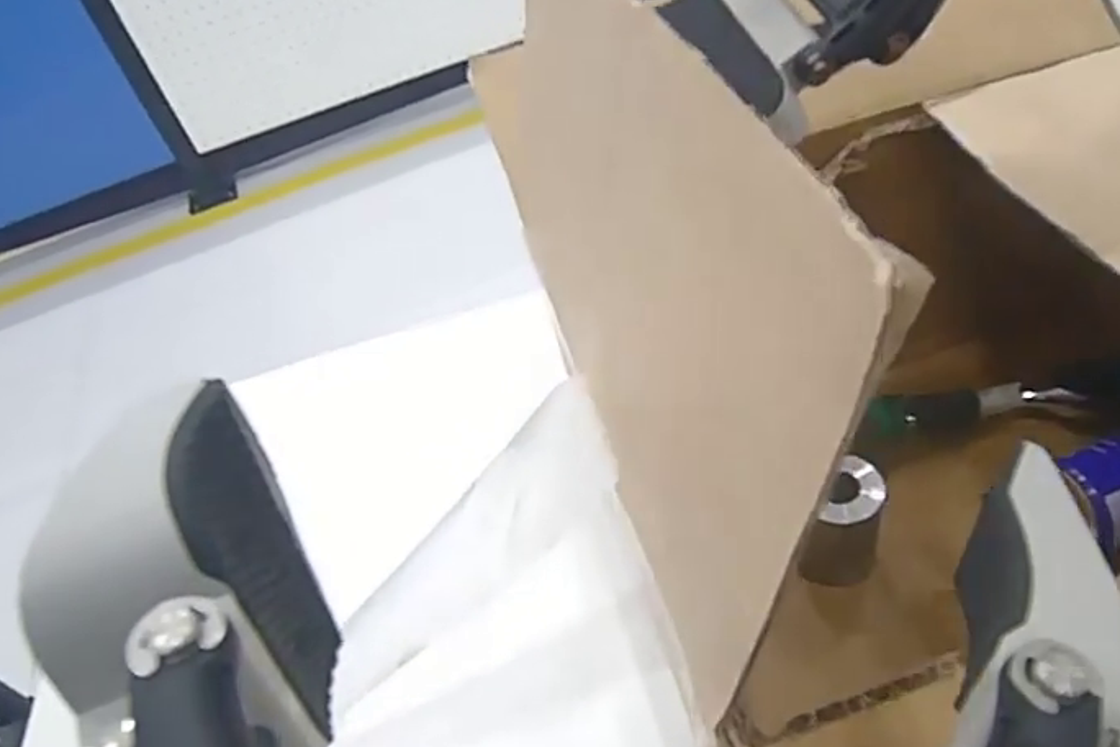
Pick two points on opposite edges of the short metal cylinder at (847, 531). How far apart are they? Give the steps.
True size ≈ 5.9 cm
Endpoints: (825, 585), (875, 468)
Apparent size = √((875 − 825)² + (585 − 468)²) = 127 px
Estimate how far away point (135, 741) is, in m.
0.075
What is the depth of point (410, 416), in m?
0.506
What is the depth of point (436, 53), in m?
2.248
